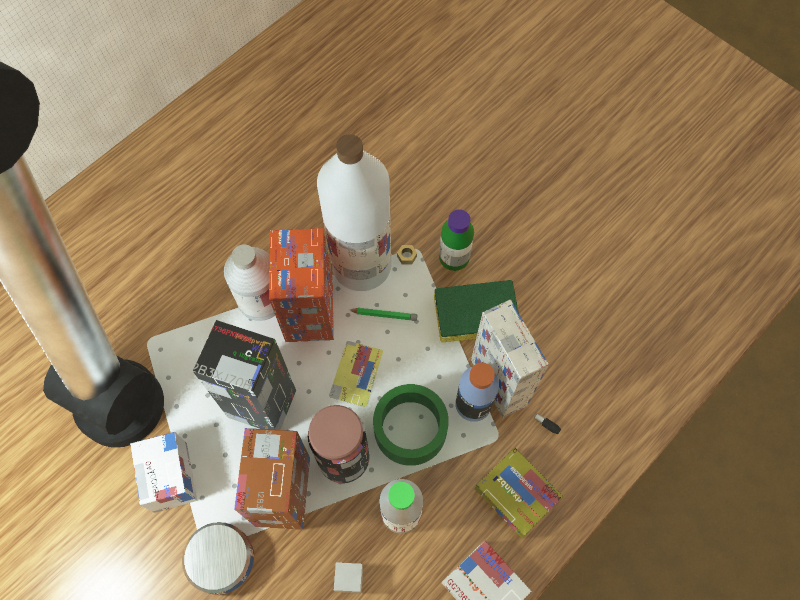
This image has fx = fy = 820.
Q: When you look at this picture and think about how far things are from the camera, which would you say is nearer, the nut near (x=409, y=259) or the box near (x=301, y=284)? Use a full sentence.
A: Of the nut near (x=409, y=259) and the box near (x=301, y=284), the lower depth value goes to the box.
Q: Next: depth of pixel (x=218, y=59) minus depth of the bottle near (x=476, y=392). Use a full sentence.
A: With the bottle near (x=476, y=392) set to zero depth, pixel (x=218, y=59) sits at 322 millimetres.
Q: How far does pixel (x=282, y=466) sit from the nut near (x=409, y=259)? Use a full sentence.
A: The distance separating the nut near (x=409, y=259) and pixel (x=282, y=466) is roughly 386 millimetres.
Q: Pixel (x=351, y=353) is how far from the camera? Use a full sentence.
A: Measured from the camera, pixel (x=351, y=353) is 1158 millimetres away.
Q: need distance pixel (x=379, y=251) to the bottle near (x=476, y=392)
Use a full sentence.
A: A string stretched from pixel (x=379, y=251) to the bottle near (x=476, y=392) would measure 231 millimetres.
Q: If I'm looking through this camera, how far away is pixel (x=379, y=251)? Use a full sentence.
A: From the lens, pixel (x=379, y=251) is about 1101 millimetres away.
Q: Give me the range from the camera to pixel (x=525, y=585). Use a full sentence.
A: The estimated depth of pixel (x=525, y=585) from the camera is 1015 millimetres.
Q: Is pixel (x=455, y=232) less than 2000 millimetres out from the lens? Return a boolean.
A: true
